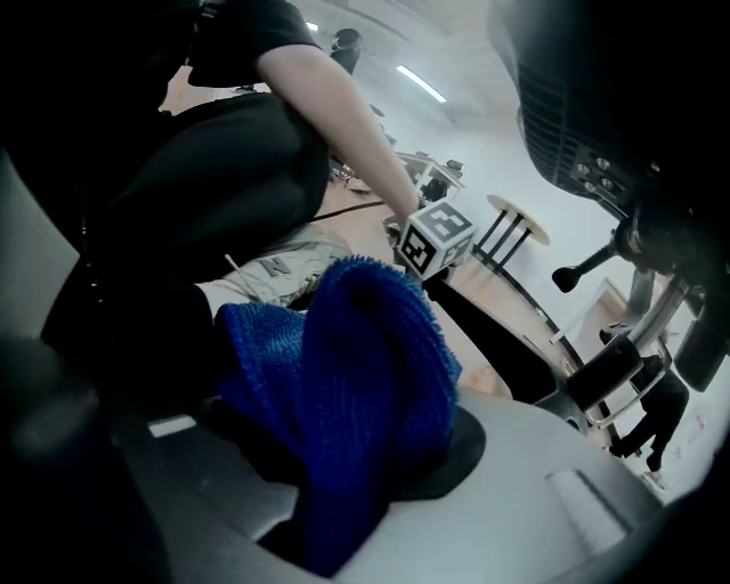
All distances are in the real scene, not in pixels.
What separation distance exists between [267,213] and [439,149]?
4220 mm

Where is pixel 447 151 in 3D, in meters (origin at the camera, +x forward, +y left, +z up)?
(2.708, -1.699, 2.716)

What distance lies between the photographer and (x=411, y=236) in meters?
0.21

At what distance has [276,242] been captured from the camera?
19.4cm

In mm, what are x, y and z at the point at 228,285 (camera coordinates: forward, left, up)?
(135, 124, 1)

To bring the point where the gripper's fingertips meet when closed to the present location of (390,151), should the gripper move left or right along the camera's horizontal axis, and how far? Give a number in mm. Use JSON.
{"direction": "right", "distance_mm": 47}

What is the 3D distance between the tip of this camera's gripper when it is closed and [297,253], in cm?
15.7

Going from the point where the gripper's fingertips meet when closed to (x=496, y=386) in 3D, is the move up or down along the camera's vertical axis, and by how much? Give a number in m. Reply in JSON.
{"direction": "down", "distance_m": 0.176}

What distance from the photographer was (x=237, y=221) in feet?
0.43

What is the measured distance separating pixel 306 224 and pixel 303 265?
6.0 centimetres

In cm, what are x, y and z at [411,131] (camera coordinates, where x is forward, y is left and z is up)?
(316.1, -114.0, 365.8)

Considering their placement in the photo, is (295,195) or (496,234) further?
(496,234)

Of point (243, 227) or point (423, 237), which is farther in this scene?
point (423, 237)

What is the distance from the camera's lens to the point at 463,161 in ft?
8.07

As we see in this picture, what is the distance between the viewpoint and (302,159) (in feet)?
0.54

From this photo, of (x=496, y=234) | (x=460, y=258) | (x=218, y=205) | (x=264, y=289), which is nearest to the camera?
(x=218, y=205)

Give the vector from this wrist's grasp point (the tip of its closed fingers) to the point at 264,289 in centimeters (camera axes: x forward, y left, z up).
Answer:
(5.9, 9.6, 5.0)

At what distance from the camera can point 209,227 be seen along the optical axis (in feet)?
0.36

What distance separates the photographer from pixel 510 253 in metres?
1.85

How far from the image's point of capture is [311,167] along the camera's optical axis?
18.1 cm

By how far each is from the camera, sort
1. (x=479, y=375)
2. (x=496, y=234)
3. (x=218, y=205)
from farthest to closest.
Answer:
(x=496, y=234)
(x=479, y=375)
(x=218, y=205)

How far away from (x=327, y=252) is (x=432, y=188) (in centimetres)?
327.8

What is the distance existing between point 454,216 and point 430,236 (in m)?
0.04

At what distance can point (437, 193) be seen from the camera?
2.69m

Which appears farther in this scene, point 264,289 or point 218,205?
point 264,289

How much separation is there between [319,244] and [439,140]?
14.325ft

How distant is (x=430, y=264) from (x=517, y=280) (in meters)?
2.51
